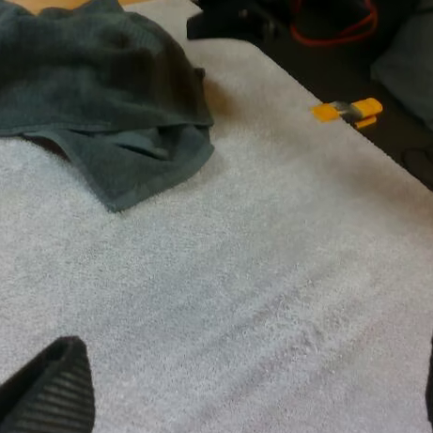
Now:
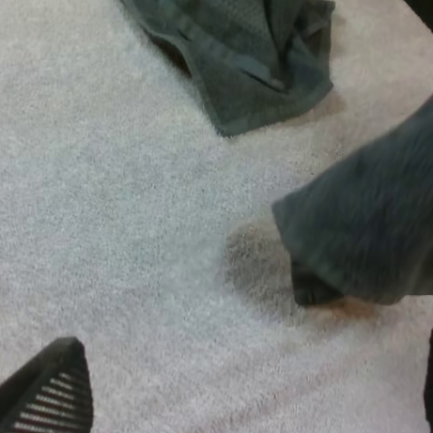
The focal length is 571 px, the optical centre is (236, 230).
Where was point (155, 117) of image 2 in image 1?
[41, 206]
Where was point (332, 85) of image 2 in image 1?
[214, 147]
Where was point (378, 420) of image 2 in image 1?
out of view
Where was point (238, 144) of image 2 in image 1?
[130, 218]
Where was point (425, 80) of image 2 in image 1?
[300, 128]
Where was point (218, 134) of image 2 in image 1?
[109, 212]
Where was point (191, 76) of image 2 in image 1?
[70, 161]
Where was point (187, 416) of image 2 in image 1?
out of view
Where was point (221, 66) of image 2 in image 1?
[101, 146]
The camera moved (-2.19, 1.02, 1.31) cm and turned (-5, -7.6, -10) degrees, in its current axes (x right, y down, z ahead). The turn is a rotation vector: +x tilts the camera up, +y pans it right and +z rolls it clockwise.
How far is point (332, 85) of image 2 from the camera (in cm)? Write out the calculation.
Same point in image 1: (214, 147)
Lens distortion: small
Without the rotation = (214, 147) rotated by (5, 7.6, 10) degrees = (309, 99)
Parallax in x = 309 - 332 = -23 px
Pixels from centre = 309 - 236 = 73 px
Depth = (focal length * move right - pixels from centre * move ahead) / parallax = (571 * (-2.19) - 73 * 1.31) / (-23) = (-1250.49 - 95.63) / (-23) = -1346.12 / (-23) = 58.5 cm
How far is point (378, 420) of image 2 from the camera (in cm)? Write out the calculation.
Same point in image 1: out of view, so can't triangulate
Estimated depth ≈ 41.3 cm
